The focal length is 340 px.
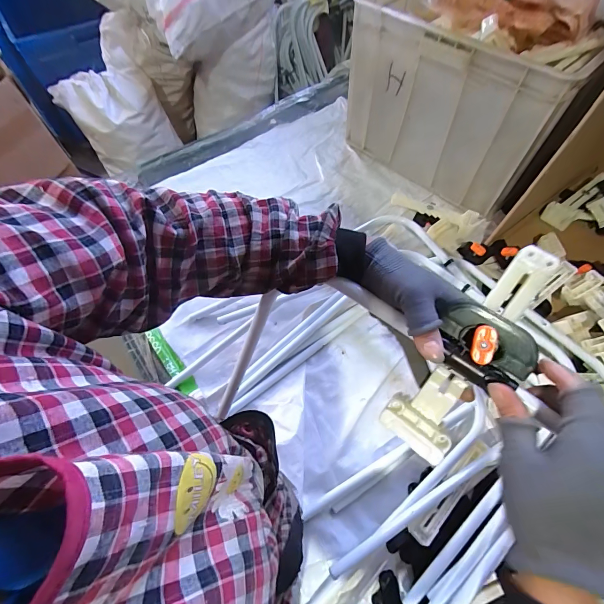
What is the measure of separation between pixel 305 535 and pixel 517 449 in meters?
0.420

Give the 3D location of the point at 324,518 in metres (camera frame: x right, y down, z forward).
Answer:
(0.036, 0.344, 0.545)

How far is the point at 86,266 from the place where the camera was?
0.227 m

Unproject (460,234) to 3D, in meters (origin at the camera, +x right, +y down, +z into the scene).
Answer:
(0.379, -0.161, 0.819)

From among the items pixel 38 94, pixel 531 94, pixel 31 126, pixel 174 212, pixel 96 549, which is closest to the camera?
pixel 96 549

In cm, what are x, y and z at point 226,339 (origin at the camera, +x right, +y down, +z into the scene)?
(-14.8, 7.4, 66.6)

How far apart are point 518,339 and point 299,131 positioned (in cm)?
100.5

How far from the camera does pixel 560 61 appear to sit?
0.662 metres

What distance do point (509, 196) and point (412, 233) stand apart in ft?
0.929

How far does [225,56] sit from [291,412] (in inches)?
58.46

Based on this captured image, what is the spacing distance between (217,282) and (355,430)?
422 millimetres

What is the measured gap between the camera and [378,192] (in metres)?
0.904

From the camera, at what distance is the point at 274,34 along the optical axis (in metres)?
1.506

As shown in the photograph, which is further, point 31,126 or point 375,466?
point 31,126

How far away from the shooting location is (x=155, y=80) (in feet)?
4.727

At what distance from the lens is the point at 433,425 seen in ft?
0.996

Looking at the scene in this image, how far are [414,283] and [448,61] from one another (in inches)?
26.55

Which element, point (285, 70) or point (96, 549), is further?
point (285, 70)

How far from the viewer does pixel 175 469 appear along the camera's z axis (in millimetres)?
169

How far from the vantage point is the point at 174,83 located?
147.4 cm

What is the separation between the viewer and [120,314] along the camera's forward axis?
0.907 feet

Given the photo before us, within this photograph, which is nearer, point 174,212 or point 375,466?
point 174,212

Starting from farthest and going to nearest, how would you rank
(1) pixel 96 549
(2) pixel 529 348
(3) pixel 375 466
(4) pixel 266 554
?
(3) pixel 375 466 > (2) pixel 529 348 > (4) pixel 266 554 > (1) pixel 96 549
